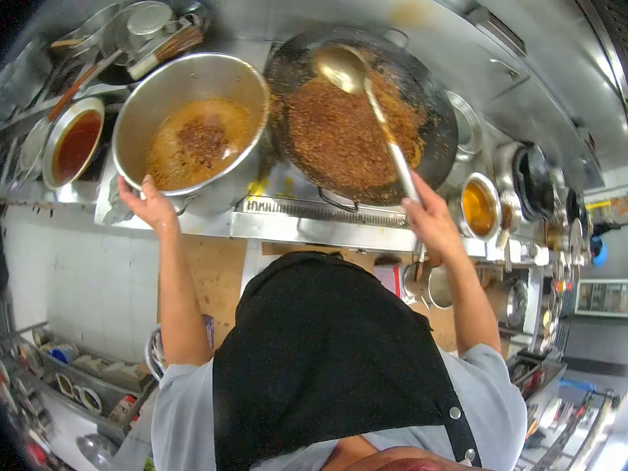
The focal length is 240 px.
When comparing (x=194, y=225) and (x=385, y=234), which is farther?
(x=385, y=234)

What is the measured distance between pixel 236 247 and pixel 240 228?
3.719ft

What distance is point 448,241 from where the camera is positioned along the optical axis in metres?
0.366

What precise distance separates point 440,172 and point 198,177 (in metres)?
0.710

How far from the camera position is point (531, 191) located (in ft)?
3.447

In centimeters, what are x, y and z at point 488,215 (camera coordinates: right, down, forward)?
(80.9, -9.7, 90.9)

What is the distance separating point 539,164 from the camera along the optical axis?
1.078 metres

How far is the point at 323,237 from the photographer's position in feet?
2.610

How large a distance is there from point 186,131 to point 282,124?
0.931ft

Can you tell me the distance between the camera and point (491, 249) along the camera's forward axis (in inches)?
37.36

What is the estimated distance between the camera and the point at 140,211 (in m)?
0.371

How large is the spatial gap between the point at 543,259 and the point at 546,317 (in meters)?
0.515

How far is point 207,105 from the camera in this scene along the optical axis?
1.957 feet

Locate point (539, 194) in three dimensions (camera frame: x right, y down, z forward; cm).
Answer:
(150.2, -28.4, 107.1)

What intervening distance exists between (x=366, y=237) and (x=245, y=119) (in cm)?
55.7

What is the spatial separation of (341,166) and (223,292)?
1.312 metres

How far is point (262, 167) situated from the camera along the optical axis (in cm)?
72.9

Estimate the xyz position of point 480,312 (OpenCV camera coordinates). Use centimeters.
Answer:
(30.6, 14.4, 35.3)

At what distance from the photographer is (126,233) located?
1294 millimetres
